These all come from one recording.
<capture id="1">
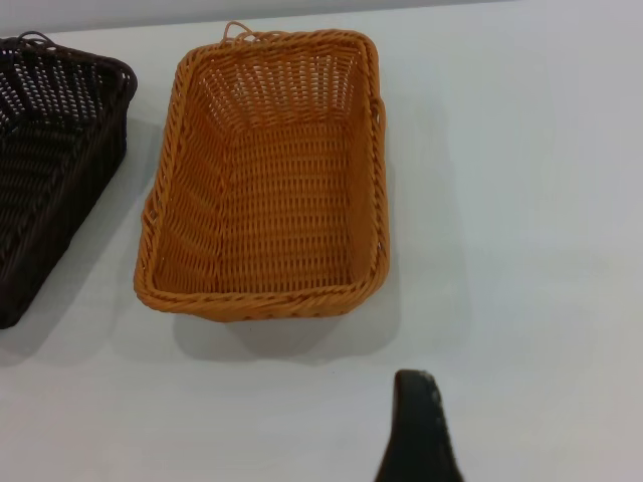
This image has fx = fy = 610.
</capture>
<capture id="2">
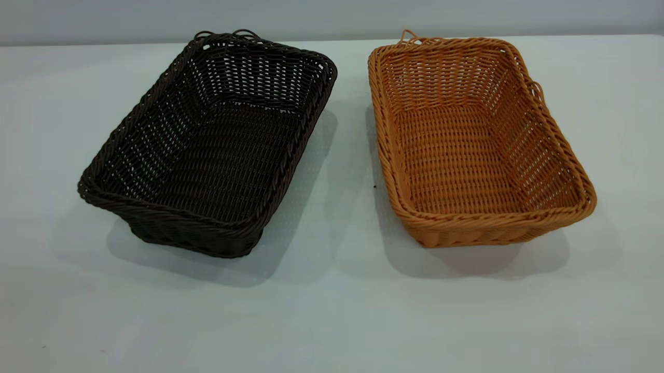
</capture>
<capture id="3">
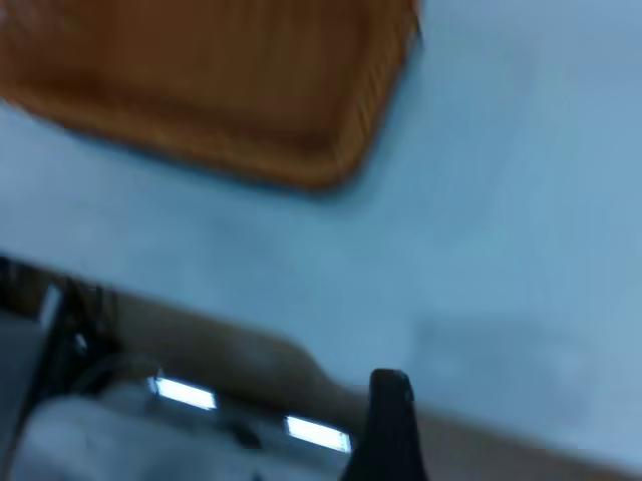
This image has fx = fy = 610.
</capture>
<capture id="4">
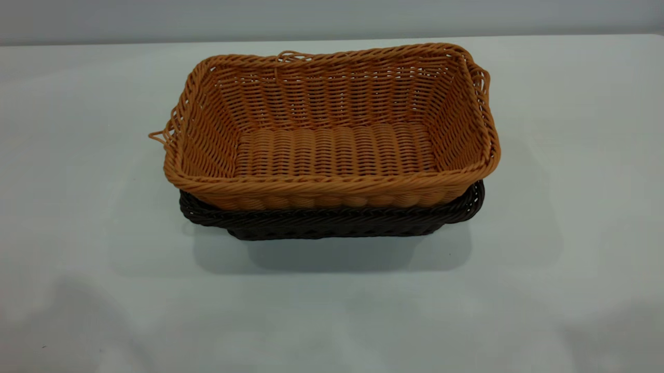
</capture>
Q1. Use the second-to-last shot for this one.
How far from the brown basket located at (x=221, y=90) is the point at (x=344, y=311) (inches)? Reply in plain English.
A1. approx 9.4 inches

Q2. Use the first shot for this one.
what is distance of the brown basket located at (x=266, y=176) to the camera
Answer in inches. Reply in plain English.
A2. The depth is 23.6 inches.

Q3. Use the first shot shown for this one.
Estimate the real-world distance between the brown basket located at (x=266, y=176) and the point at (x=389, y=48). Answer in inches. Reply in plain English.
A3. 8.4 inches

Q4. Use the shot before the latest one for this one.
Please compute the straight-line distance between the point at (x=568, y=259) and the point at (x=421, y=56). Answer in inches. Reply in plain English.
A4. Just about 8.6 inches.

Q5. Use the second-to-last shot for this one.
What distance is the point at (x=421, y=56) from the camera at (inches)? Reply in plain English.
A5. I'd say 21.6 inches.

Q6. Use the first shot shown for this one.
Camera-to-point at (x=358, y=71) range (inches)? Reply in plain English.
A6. About 22.6 inches.

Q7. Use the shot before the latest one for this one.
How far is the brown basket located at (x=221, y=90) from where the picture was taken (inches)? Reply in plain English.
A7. Somewhere near 22.7 inches.

